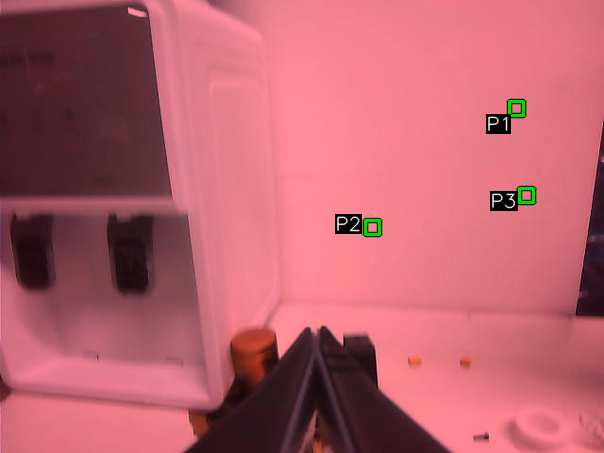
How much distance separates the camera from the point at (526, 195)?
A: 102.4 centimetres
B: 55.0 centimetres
B
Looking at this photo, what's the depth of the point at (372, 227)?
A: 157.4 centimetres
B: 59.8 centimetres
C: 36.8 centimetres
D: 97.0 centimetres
B
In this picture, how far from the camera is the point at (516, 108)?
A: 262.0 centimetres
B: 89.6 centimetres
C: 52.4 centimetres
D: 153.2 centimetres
C
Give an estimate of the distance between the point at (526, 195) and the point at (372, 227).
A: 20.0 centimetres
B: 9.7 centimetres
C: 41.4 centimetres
A
